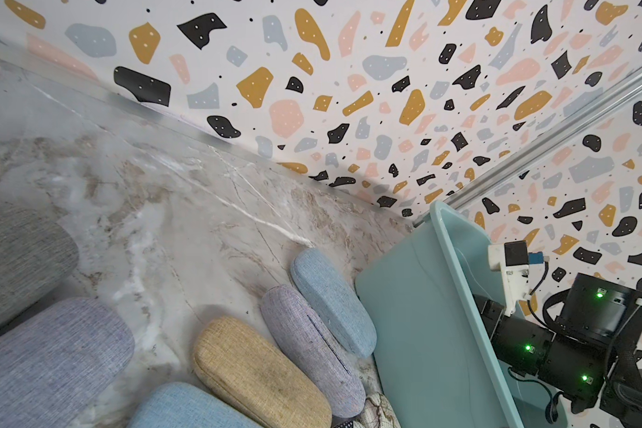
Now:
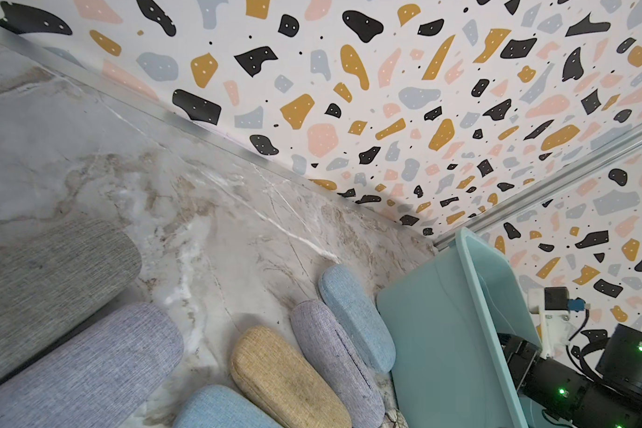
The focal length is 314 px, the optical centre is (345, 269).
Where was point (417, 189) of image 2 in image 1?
[391, 167]
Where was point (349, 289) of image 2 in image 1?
[323, 273]
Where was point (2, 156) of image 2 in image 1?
out of view
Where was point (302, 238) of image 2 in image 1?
[270, 223]
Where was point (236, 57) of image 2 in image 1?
[180, 27]
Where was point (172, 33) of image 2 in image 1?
[102, 0]
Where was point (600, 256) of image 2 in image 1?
[578, 224]
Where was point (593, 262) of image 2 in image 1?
[572, 231]
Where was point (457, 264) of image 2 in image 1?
[433, 238]
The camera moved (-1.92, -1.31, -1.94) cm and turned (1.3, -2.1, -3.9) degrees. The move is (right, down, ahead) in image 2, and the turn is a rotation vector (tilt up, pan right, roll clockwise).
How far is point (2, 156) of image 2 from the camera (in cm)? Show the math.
Same point in image 1: out of view, so can't triangulate
Depth by eye ~ 23.8 cm
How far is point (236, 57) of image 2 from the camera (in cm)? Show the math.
Same point in image 1: (180, 27)
Lens distortion: small, but non-square pixels can throw off triangulation
Depth by eye ~ 35.1 cm
